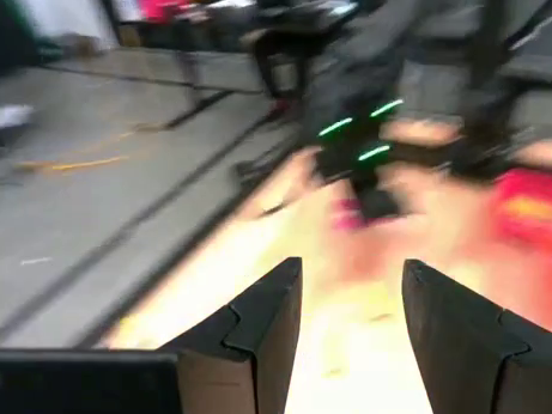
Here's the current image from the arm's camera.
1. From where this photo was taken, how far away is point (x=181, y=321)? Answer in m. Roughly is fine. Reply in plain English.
Seen from the camera, point (x=181, y=321) lies at a depth of 0.55 meters.
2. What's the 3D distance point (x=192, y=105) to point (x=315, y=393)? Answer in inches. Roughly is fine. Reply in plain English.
Between point (x=192, y=105) and point (x=315, y=393), the distance is 129 inches.
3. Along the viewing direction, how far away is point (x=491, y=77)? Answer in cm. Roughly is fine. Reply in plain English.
Point (x=491, y=77) lies at roughly 58 centimeters from the camera.
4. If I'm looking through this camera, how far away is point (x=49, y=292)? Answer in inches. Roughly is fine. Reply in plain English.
Point (x=49, y=292) lies at roughly 75 inches from the camera.
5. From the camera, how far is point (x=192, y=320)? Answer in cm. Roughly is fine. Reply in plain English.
In camera coordinates, point (x=192, y=320) has a depth of 55 centimeters.
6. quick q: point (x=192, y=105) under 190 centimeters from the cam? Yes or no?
no
